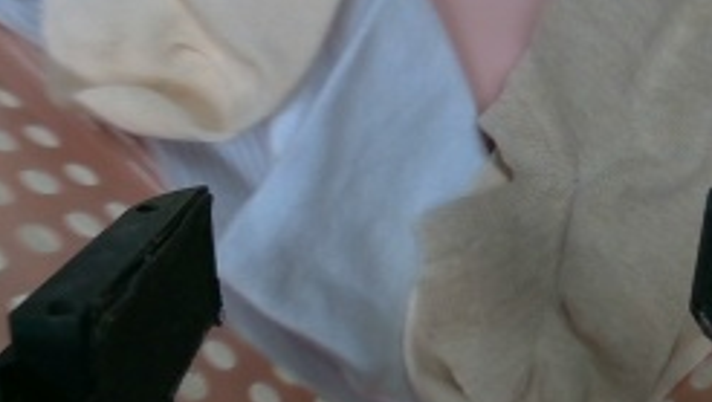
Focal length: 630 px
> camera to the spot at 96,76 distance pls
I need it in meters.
It's about 0.166 meters away.
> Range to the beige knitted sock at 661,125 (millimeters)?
Maybe 150 millimeters.
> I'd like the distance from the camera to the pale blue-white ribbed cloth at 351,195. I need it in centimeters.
Around 15.7 centimeters.
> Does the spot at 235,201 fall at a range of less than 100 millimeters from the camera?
no
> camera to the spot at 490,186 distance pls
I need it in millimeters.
163 millimeters from the camera.
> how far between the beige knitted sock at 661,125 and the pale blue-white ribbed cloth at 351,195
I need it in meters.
Roughly 0.079 meters.
